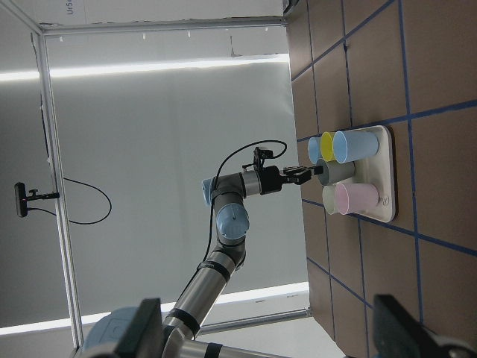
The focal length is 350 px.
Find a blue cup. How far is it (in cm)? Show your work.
Pixel: (353, 145)
Edge pixels: (333, 147), (378, 144)
Size in pixels = √((378 − 333)² + (147 − 144)²) = 45 px
Physical size ≈ 10.2 cm
Depth = focal length × physical size ÷ size in pixels = 350 × 10.2 ÷ 45 = 79.3 cm
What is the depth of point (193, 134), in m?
2.60
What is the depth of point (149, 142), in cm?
255.8
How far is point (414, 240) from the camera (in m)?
0.71
